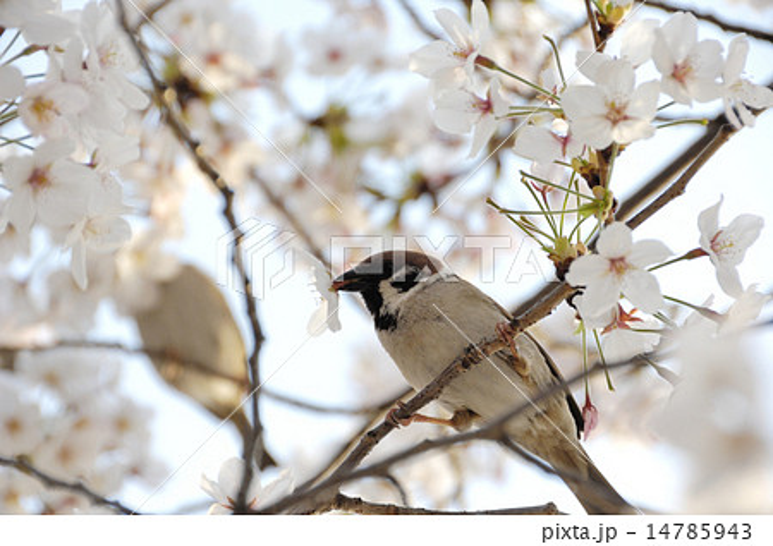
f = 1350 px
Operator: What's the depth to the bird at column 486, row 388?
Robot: 0.533 m
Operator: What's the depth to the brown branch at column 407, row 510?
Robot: 0.457 m
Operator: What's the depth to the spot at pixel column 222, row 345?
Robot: 0.725 m
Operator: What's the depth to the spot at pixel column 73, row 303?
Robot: 0.664 m
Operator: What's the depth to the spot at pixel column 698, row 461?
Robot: 0.316 m
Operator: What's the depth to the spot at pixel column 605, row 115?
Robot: 0.387 m
